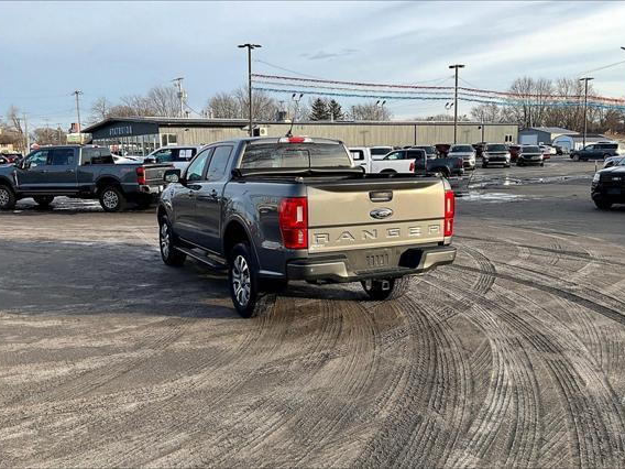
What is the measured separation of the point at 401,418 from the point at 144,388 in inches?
77.5

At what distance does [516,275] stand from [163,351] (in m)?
5.07

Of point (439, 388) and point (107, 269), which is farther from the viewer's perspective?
point (107, 269)

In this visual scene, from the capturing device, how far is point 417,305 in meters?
6.50

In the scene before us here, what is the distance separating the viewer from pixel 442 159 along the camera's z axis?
31857mm

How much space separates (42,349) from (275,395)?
248 centimetres

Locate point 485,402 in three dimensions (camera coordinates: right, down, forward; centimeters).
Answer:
(124, 120, 399)

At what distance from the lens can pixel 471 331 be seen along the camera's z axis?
551 cm

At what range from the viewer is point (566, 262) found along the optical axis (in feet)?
28.2

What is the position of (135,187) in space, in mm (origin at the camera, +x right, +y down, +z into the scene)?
(-5273, -1397, 16512)

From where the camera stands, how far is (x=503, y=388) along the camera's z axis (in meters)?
4.22

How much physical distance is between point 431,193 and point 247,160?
228 cm

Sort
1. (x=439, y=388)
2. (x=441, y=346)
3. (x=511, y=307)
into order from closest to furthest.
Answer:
(x=439, y=388) → (x=441, y=346) → (x=511, y=307)

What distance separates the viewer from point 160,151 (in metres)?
23.3

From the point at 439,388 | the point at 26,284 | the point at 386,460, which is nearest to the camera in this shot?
the point at 386,460

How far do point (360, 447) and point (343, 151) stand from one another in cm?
470

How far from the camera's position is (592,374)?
444cm

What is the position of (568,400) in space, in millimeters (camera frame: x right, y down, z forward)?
(1833, 1187, 4014)

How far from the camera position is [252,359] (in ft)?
15.9

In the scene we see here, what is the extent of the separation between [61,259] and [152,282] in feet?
9.03

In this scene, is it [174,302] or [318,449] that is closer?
[318,449]

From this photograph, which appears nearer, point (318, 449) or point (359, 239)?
point (318, 449)

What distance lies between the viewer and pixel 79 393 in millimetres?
4199
